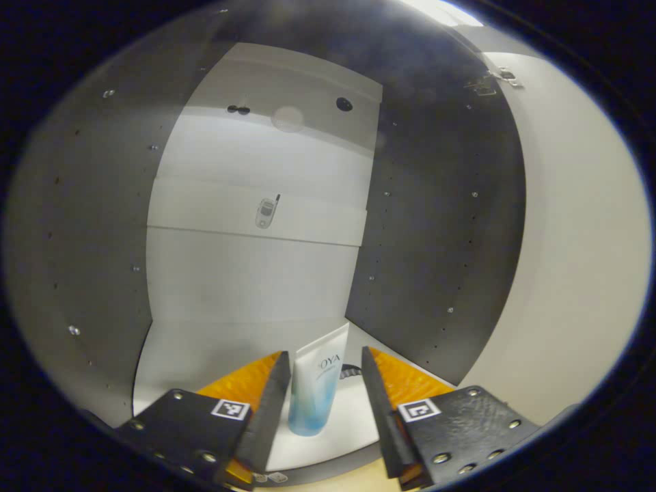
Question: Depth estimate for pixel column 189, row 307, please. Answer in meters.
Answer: It's about 0.267 meters away.

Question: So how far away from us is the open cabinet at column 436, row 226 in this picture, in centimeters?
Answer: 26.8 centimeters from the camera.

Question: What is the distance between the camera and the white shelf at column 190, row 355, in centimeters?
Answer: Depth: 20.3 centimeters.

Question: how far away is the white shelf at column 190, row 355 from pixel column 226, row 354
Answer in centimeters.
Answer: Around 5.1 centimeters, point to point.

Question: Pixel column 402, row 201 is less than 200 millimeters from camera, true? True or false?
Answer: false

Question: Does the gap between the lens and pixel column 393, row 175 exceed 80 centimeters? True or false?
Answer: false

